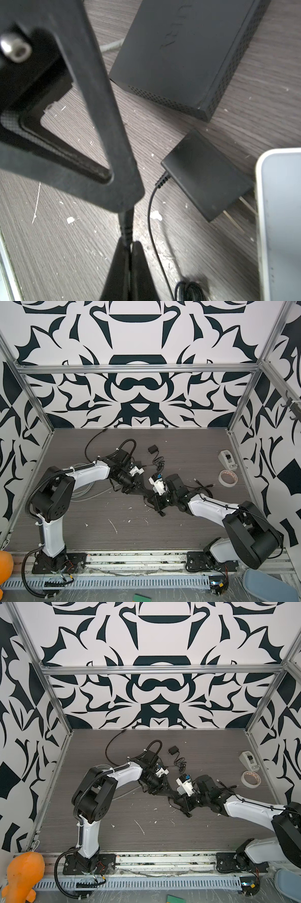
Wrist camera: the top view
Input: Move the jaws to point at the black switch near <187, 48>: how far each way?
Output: Right by 4.2 centimetres and up by 9.4 centimetres.
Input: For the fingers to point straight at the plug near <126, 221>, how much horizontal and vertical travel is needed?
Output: Left by 0.3 centimetres and up by 2.1 centimetres.
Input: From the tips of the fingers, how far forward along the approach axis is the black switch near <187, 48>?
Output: 8.9 centimetres.
